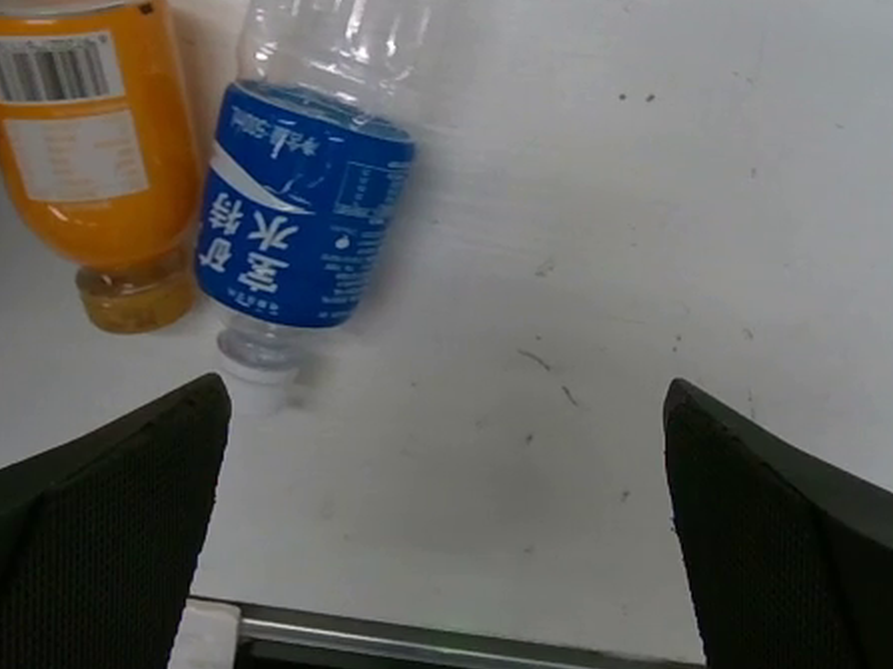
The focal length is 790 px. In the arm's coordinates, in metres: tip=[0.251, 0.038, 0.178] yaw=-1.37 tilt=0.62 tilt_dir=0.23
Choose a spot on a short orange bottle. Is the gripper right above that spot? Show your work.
Short orange bottle: at (66, 138)
Spot straight below the gripper: (469, 235)
Gap right in the image: about -0.120 m
Gap up in the image: about 0.041 m
Image right, in the arm's axes = (cos(yaw), sin(yaw)) = (cos(-1.37), sin(-1.37)) = (0.199, -0.980)
Image up, in the arm's axes = (-sin(yaw), cos(yaw)) = (0.980, 0.199)
Move = gap right * image right + gap up * image up = -0.120 * (0.199, -0.980) + 0.041 * (0.980, 0.199) = (0.016, 0.126) m
New position = tip + move = (0.251, 0.038) + (0.016, 0.126) = (0.267, 0.164) m
Length of the move = sqrt(0.016^2 + 0.126^2) = 0.127 m
Lined up (within 0.02 m)? 0.127 >= 0.02, so no
